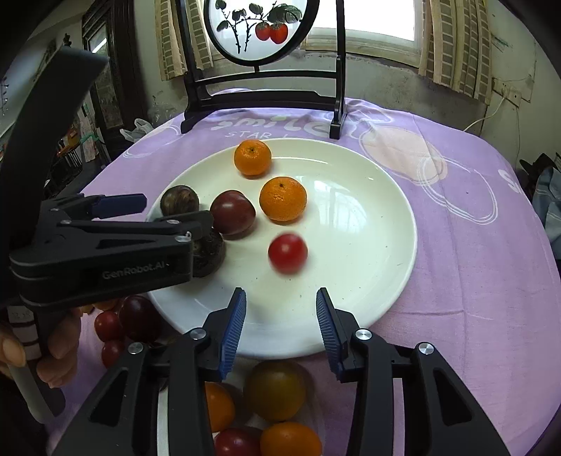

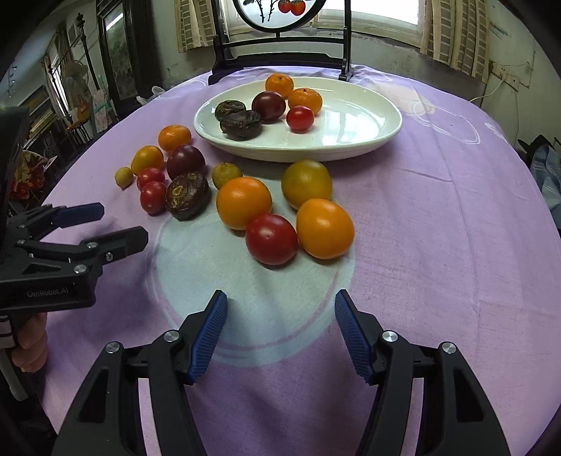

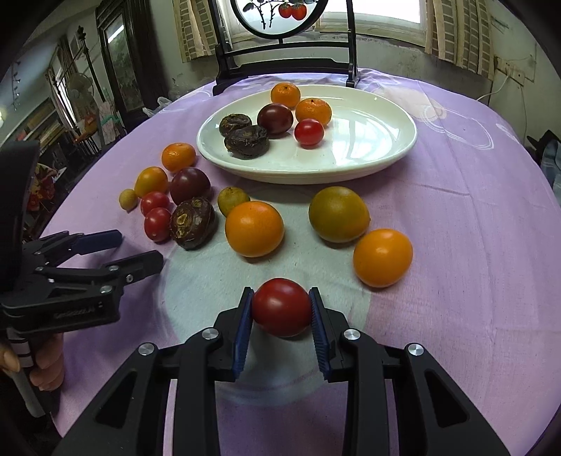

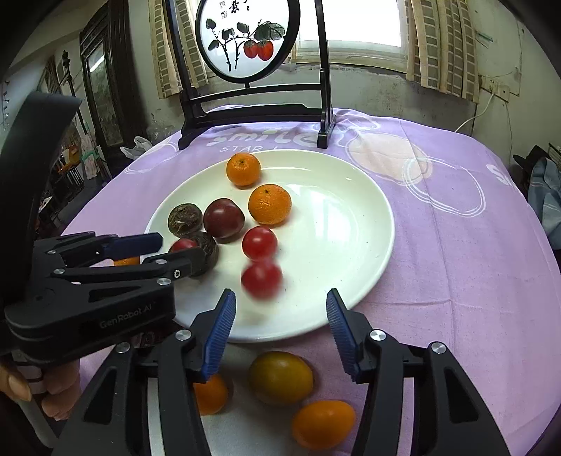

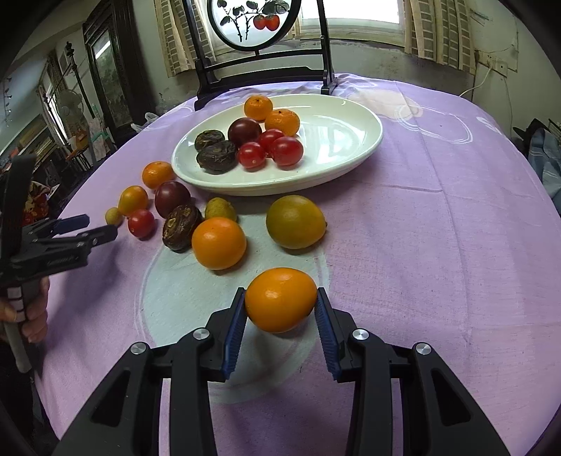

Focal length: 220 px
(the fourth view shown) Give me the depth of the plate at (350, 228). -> About 21 cm
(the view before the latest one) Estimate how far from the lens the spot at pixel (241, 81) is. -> About 37 cm
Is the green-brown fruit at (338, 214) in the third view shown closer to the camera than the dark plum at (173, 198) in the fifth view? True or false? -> True
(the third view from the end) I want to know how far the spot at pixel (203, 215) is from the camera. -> About 16 cm
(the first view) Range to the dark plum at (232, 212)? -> About 18 cm
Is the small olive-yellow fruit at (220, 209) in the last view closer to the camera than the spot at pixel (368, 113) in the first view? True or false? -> True
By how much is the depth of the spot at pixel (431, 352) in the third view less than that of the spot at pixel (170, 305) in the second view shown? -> 3 cm
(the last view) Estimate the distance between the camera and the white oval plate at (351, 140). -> About 23 cm
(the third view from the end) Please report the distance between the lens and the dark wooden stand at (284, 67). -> About 41 cm
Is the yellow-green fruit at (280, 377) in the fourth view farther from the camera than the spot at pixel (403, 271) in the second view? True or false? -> False
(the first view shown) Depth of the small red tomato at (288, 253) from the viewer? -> About 16 cm
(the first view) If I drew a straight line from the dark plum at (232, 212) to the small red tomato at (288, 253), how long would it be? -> About 6 cm
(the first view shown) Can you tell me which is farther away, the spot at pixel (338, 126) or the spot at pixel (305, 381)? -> The spot at pixel (338, 126)
